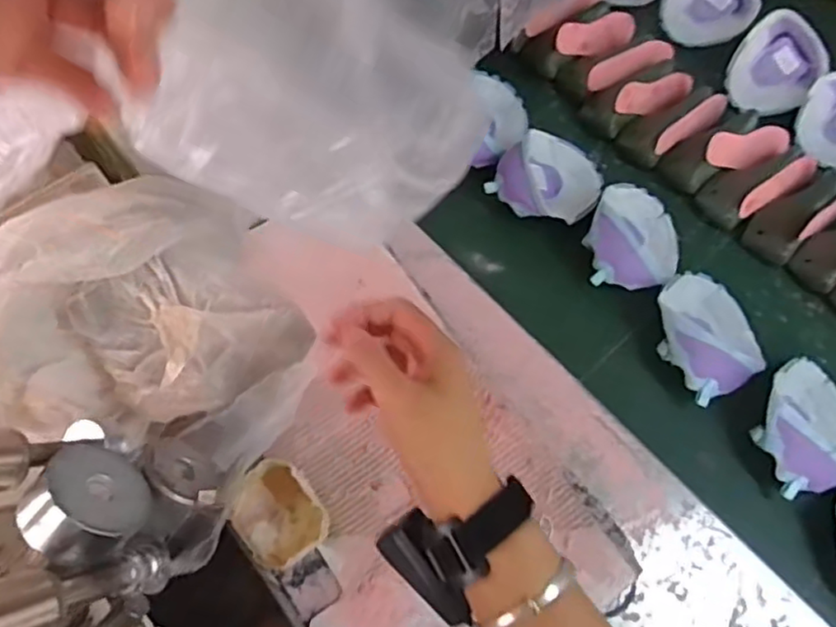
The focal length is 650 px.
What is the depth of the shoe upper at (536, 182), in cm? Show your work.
Endpoints: (504, 153), (591, 210)
Actual span ≈ 13.5 cm
Apparent span = √((591 - 504)² + (210 - 153)²) = 104 px
Depth = focal length · actual span / apparent span = 650 · 13.5 / 104 = 84.4 cm
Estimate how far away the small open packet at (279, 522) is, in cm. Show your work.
Endpoints: (248, 471), (309, 552)
Actual span ≈ 10.1 cm
Apparent span = √((309 - 248)² + (552 - 471)²) = 101 px
Depth = focal length · actual span / apparent span = 650 · 10.1 / 101 = 65.0 cm
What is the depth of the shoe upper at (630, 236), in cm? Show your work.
Endpoints: (630, 184), (630, 290)
Actual span ≈ 13.2 cm
Apparent span = 290 - 184 = 106 px
Depth = focal length · actual span / apparent span = 650 · 13.2 / 106 = 80.9 cm
